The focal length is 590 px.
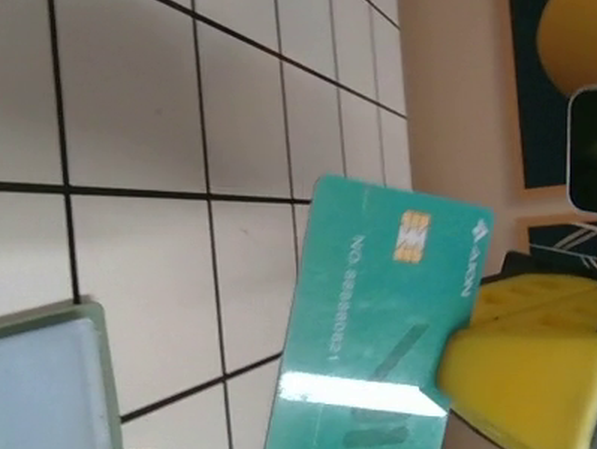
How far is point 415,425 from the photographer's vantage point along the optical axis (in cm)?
14.2

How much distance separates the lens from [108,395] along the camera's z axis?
0.240m

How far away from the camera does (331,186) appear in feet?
0.394

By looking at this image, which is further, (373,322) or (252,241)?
(252,241)

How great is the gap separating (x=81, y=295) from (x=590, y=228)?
575 mm

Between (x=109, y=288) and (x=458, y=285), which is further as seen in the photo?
(x=109, y=288)

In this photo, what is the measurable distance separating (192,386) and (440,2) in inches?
22.97

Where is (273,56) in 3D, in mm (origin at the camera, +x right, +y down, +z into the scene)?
(-18, -112, 405)

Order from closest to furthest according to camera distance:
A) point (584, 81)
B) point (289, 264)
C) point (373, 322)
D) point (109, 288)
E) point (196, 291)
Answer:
point (373, 322)
point (109, 288)
point (196, 291)
point (289, 264)
point (584, 81)

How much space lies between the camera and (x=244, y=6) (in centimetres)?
37.8

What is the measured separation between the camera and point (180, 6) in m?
0.315

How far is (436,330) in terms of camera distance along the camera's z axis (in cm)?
14.1

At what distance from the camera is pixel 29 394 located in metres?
0.203

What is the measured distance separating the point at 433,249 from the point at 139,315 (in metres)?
0.168

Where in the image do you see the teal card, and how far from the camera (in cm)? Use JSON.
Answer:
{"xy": [367, 365], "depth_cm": 13.1}

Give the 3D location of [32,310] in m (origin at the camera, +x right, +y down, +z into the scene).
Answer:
(-0.100, 0.032, 0.213)

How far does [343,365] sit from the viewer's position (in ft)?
0.419

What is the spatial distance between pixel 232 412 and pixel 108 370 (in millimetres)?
101
